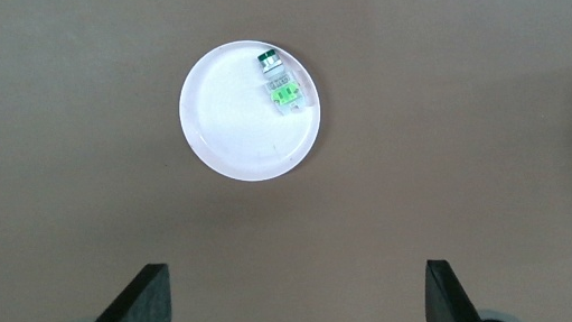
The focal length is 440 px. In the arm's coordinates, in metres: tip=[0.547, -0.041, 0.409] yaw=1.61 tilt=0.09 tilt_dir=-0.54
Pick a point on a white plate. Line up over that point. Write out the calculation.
White plate: pixel (236, 130)
Going straight down, the gripper lands at: (335, 102)
Error right in the picture ~ -0.134 m
Error up in the picture ~ -0.036 m
Picture right, in the arm's axes = (cos(yaw), sin(yaw)) = (cos(1.61), sin(1.61)) = (-0.039, 0.999)
Picture up, in the arm's axes = (-sin(yaw), cos(yaw)) = (-0.999, -0.039)
Move = error right * picture right + error up * picture up = -0.134 * (-0.039, 0.999) + (-0.036) * (-0.999, -0.039) = (0.041, -0.132) m
Target = tip + move = (0.547, -0.041) + (0.041, -0.132) = (0.588, -0.173) m
Distance to move = sqrt(0.041**2 + (-0.132)**2) = 0.138 m
Lined up before the move (within 0.02 m)? 0.138 >= 0.02, so no
